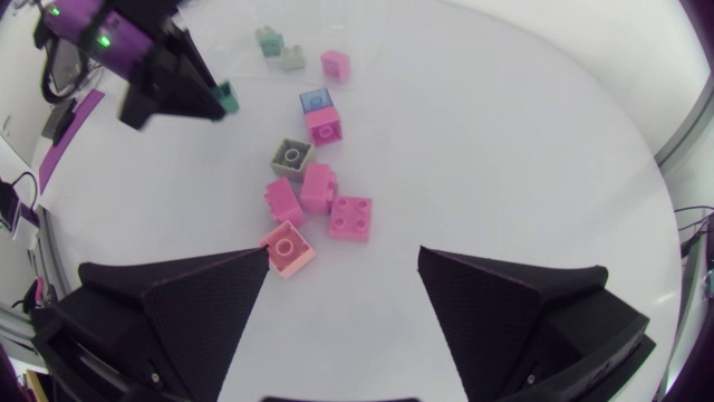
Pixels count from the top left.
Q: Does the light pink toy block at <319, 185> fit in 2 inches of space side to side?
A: yes
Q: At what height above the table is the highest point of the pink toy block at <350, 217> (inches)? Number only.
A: 0.8
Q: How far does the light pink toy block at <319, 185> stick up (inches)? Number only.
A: 1.2
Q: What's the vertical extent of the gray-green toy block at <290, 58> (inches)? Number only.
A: 1.0
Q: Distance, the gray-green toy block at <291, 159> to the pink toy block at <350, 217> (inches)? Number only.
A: 3.2
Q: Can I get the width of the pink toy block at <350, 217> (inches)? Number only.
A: 1.2
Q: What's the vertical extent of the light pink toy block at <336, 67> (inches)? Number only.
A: 1.3
